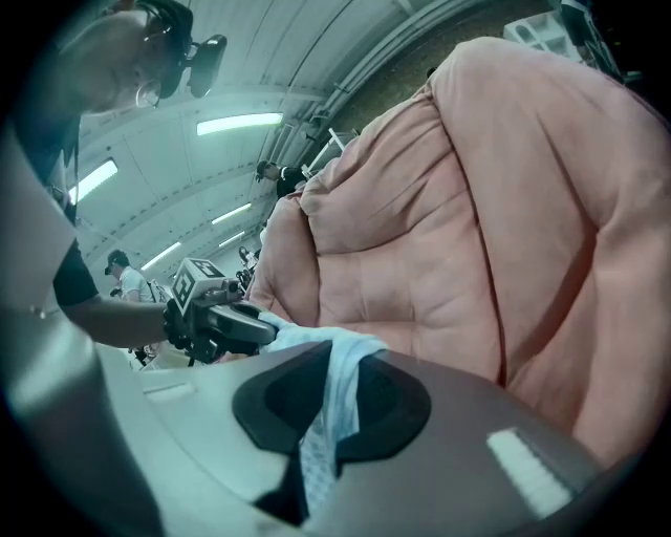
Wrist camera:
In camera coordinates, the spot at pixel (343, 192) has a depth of 29.3 cm.
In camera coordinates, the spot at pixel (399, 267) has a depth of 24.4 cm.
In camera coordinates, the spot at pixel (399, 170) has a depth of 21.3 cm.
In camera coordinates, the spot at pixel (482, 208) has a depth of 12.9 cm.
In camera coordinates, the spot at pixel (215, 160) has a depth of 205.9 cm.
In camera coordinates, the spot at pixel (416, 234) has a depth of 22.3 cm.
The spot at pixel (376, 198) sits 25.3 cm from the camera.
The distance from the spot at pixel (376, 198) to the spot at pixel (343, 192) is 7.5 cm.
